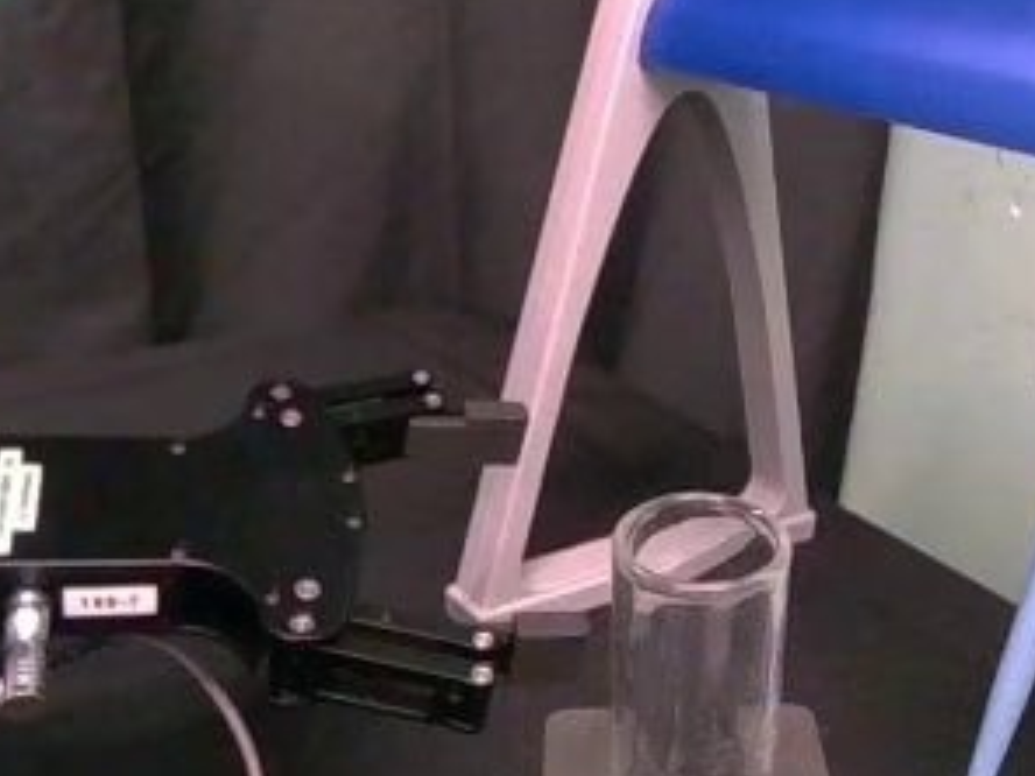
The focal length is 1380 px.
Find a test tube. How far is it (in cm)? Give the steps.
Location: (697, 630)
Edge pixels: (614, 763), (771, 764)
Span in pixels = √((771 - 614)² + (764 - 763)²) = 157 px
Real span ≈ 1.6 cm
Depth = focal length · real span / span in pixels = 1380 · 1.6 / 157 = 14.1 cm
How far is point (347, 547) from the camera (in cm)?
33.6
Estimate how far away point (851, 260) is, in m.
1.007
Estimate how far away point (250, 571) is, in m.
0.325
